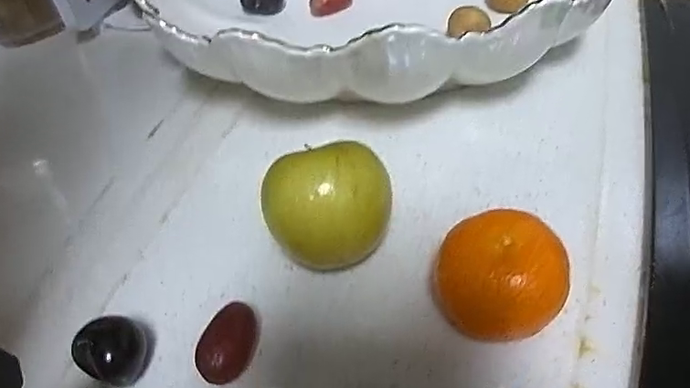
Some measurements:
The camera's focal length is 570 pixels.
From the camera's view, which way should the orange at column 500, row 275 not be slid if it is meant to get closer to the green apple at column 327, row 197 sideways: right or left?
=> right
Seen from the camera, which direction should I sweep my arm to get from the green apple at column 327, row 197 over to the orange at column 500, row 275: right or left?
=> right
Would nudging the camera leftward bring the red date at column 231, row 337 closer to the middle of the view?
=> yes
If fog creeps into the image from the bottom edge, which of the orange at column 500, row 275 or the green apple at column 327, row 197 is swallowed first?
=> the orange
